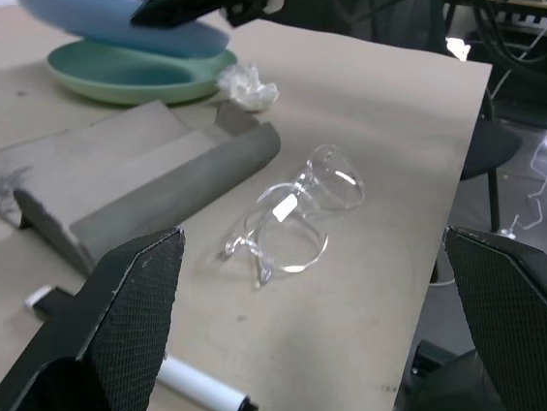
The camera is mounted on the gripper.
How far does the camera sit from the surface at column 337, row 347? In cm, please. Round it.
18 cm
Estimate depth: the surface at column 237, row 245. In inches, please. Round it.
9 in
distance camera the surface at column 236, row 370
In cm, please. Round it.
16 cm
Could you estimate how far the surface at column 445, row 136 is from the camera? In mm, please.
380 mm
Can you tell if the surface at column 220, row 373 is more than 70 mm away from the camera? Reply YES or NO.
YES
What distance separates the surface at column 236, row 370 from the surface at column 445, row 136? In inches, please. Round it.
13 in
